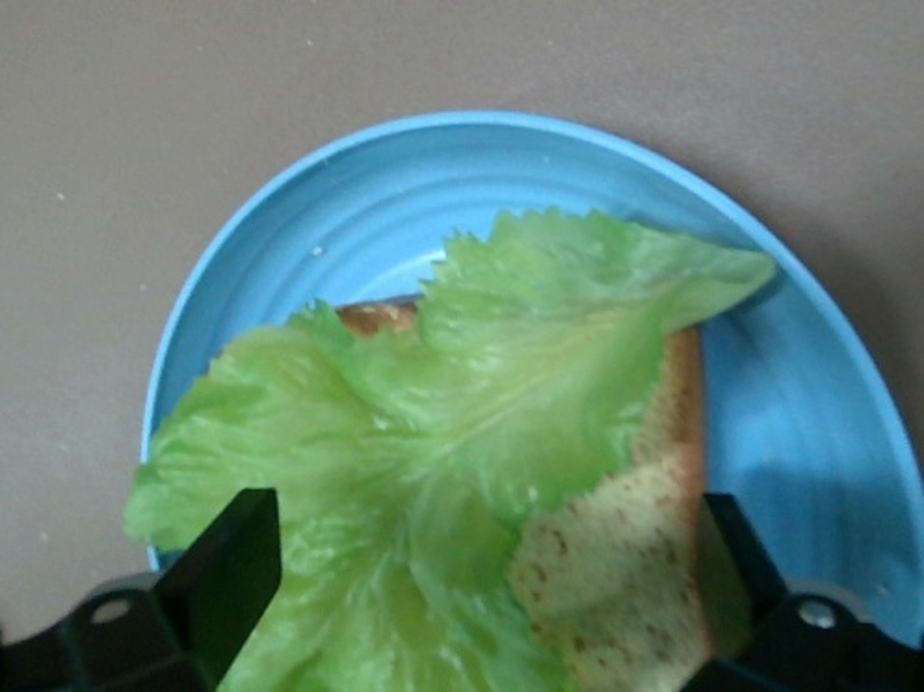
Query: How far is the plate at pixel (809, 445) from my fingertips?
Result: Distance is 71 millimetres.
